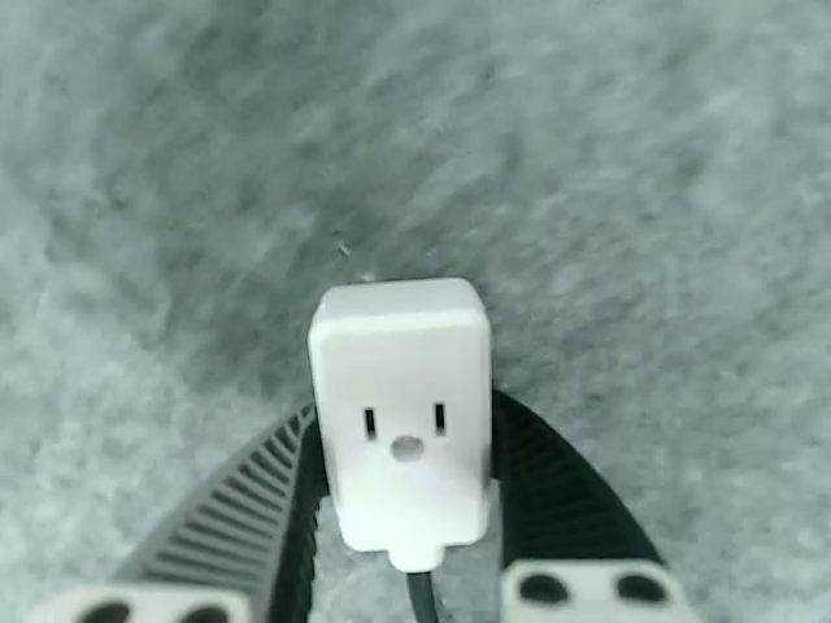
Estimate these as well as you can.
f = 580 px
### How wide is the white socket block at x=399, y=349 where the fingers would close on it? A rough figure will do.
Roughly 3 centimetres.

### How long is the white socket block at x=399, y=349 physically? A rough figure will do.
About 6 centimetres.

